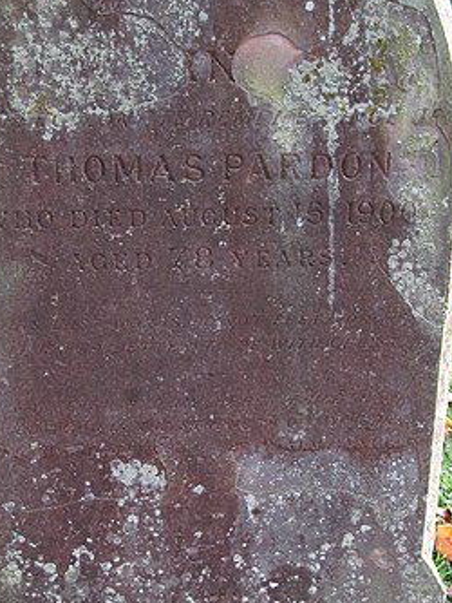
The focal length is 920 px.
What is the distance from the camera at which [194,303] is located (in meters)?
2.22

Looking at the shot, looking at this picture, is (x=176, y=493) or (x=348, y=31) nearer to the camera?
(x=348, y=31)

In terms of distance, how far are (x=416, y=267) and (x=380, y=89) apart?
42 centimetres

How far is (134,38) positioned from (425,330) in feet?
3.16

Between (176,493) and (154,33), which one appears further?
(176,493)

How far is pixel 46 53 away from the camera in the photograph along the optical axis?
2009 millimetres

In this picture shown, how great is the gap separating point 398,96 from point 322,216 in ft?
1.03

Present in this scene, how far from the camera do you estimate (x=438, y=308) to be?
87.2 inches

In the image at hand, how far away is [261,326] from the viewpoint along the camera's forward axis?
2.24 metres

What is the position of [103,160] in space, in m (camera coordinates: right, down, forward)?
(-0.28, -0.32, 2.09)

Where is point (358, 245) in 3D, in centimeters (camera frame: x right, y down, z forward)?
(31, -13, 216)

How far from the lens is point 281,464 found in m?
2.36

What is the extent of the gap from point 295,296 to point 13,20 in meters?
0.89

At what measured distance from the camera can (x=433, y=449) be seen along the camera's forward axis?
2334 mm

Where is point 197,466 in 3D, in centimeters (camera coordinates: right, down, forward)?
(-7, 42, 235)

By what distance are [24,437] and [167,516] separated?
427 mm

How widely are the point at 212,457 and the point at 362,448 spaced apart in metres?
0.38

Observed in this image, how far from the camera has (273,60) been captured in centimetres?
204

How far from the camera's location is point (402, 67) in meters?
2.03

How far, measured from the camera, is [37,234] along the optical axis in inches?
84.1
